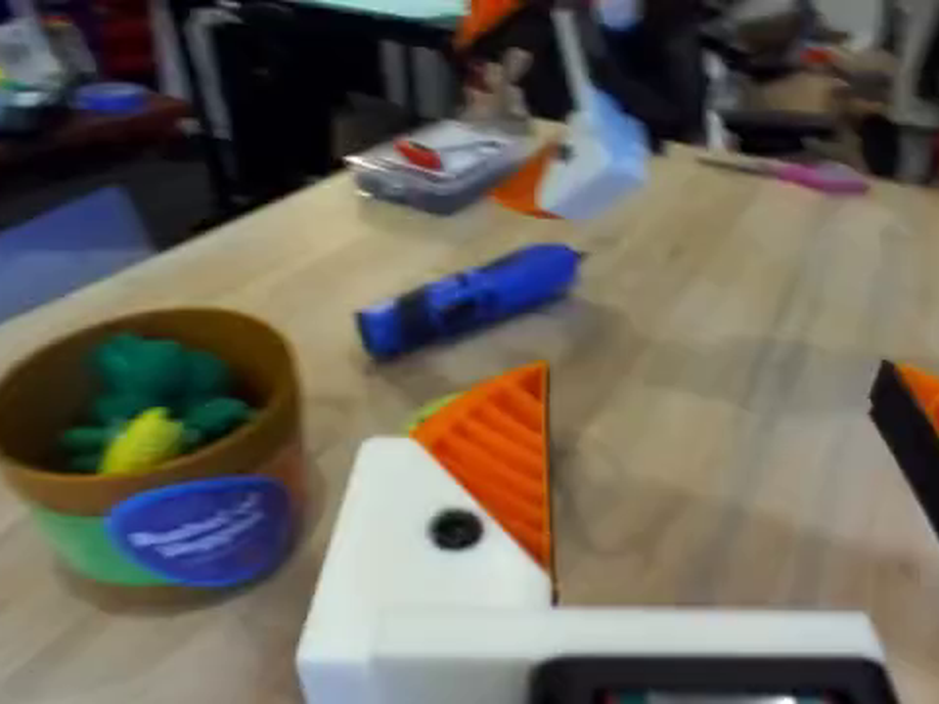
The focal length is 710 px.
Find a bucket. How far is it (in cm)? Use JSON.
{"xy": [147, 460], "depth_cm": 30.4}
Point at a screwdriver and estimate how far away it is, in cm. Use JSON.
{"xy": [468, 300], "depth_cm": 54.5}
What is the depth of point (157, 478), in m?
0.294
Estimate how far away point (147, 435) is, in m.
0.304
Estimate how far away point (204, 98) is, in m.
2.417
